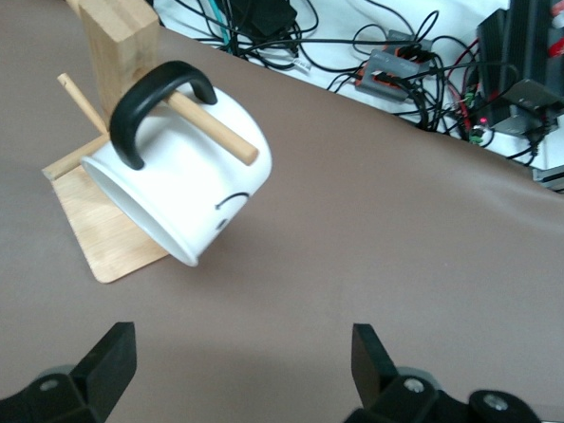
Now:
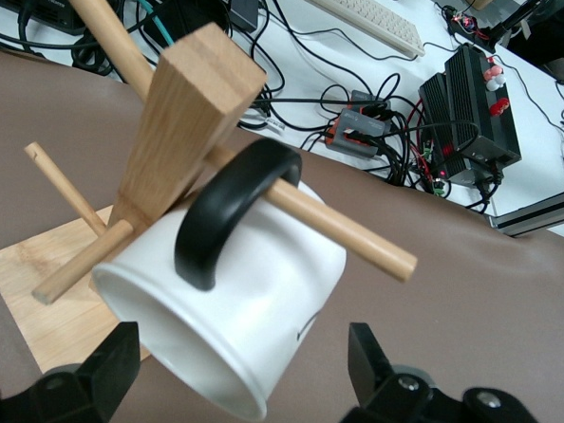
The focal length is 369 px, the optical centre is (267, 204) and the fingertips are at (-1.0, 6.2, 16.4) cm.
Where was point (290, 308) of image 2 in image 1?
[204, 185]
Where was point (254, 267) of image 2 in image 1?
[174, 157]
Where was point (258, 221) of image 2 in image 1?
[180, 127]
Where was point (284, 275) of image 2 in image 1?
[197, 164]
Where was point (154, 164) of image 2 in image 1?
[106, 82]
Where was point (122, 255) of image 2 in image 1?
[97, 151]
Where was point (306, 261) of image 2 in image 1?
[214, 156]
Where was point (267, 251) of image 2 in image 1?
[184, 147]
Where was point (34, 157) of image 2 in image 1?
[64, 85]
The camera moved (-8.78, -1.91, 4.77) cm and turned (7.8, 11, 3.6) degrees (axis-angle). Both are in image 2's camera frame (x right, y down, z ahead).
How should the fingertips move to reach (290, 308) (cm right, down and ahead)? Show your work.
In image 1: (204, 185)
Lens distortion: small
Without the rotation = (204, 185) rotated by (-7.8, -11, -3.6) degrees = (128, 242)
Shift in x = 128 - 290 = -162 px
Pixels from centre = 128 - 267 = -139 px
Depth = (focal length · move right - pixels from centre · move ahead) / shift = (369 · (-8.78) - (-139) · 4.77) / (-162) = (-3239.82 - (-663.03)) / (-162) = -2576.79 / (-162) = 15.9 cm
Right of the camera = (x - centre x) · depth / focal length = (290 - 267) · 15.9 / 369 = 1.0 cm
Down from the camera = (y - centre y) · depth / focal length = (308 - 204) · 15.9 / 369 = 4.5 cm
Offset = (right, down, depth) - fingertips = (1.0, 4.5, 15.9) - (-1.0, 6.2, 16.4) = (2.0, -1.7, -0.5) cm
Would the fingertips close on that exact spot? maybe
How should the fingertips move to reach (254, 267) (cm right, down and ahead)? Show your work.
In image 1: (174, 157)
Lens distortion: small
Without the rotation = (174, 157) rotated by (-7.8, -11, -3.6) degrees = (93, 215)
Shift in x = 93 - 254 = -161 px
Pixels from centre = 93 - 267 = -174 px
Depth = (focal length · move right - pixels from centre · move ahead) / shift = (369 · (-8.78) - (-174) · 4.77) / (-161) = (-3239.82 - (-829.98)) / (-161) = -2409.84 / (-161) = 15.0 cm
Right of the camera = (x - centre x) · depth / focal length = (254 - 267) · 15.0 / 369 = -0.5 cm
Down from the camera = (y - centre y) · depth / focal length = (267 - 204) · 15.0 / 369 = 2.6 cm
Offset = (right, down, depth) - fingertips = (-0.5, 2.6, 15.0) - (-1.0, 6.2, 16.4) = (0.5, -3.6, -1.4) cm
Would the fingertips close on that exact spot? no
